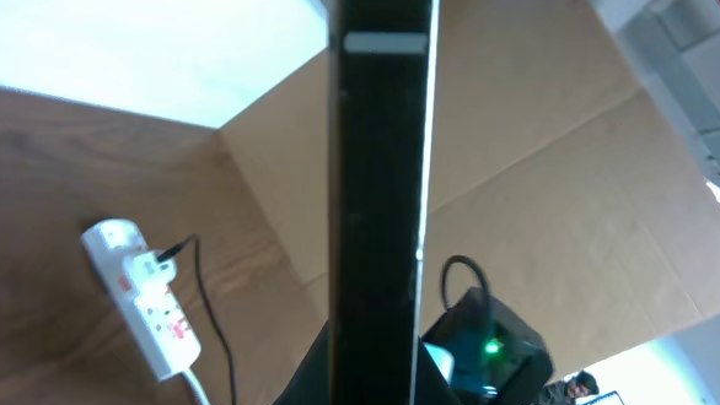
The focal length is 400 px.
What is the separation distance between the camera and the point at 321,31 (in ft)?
2.517

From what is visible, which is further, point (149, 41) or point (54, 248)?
point (149, 41)

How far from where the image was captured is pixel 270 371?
65.0 centimetres

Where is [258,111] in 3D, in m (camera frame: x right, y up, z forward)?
(-0.222, 0.201, 0.881)

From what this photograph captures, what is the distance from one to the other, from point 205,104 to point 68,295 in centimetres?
46.3

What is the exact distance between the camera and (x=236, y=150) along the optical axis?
2.967 feet

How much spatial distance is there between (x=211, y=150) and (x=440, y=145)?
0.472 m

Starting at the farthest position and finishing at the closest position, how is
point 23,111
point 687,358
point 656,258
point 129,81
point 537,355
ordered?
point 687,358 → point 656,258 → point 129,81 → point 23,111 → point 537,355

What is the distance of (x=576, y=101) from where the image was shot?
2.325 ft

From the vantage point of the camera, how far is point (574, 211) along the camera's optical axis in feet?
2.396

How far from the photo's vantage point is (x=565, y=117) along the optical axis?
28.23 inches

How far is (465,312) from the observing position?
25.9 centimetres

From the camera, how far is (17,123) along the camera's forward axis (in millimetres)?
488

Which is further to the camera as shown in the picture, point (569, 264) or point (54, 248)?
point (569, 264)

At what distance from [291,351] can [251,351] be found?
0.110 m

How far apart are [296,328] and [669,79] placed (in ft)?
10.618

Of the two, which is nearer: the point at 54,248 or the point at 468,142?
the point at 54,248

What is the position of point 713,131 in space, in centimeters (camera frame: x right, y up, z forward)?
(249.2, 49.9, 271.2)

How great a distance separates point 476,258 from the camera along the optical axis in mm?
786

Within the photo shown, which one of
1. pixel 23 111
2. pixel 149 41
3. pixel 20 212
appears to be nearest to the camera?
pixel 20 212

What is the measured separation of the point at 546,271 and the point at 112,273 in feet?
2.316

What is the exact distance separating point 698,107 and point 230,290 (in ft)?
11.011

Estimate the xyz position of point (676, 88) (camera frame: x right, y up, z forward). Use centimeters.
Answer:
(225.2, 81.0, 274.2)
